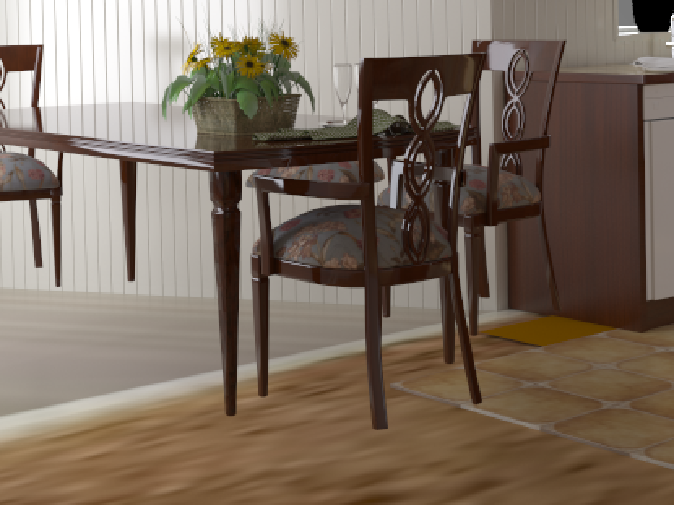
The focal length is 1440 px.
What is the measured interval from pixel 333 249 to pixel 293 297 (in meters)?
2.26

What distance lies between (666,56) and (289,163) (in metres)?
2.86

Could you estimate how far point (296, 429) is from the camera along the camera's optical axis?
368 centimetres

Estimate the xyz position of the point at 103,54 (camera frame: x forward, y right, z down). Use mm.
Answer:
(5317, -872, -736)

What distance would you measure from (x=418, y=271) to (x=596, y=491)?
0.63m

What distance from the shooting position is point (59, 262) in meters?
4.50

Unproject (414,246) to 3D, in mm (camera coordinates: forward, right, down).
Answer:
(3004, 162, -15)

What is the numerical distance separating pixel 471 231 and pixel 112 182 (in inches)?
82.3

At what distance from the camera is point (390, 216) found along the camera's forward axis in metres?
3.07

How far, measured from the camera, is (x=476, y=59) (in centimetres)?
297

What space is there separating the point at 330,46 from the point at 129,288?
1209 millimetres

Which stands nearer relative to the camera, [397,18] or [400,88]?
[400,88]

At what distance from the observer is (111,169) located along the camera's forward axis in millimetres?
5383

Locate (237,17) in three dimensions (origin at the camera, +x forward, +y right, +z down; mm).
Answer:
(5114, -358, -844)

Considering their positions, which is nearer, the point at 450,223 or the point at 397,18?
the point at 450,223

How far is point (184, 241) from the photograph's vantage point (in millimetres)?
5329

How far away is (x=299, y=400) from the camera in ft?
12.9

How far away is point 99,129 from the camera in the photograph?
11.5ft

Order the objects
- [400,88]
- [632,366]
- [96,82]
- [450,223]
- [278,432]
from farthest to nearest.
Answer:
[96,82], [632,366], [278,432], [450,223], [400,88]

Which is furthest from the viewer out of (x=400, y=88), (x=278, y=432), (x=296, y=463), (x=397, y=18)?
(x=397, y=18)

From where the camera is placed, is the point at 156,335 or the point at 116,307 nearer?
the point at 156,335

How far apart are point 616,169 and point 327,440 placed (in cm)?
151

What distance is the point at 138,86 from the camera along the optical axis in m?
5.29
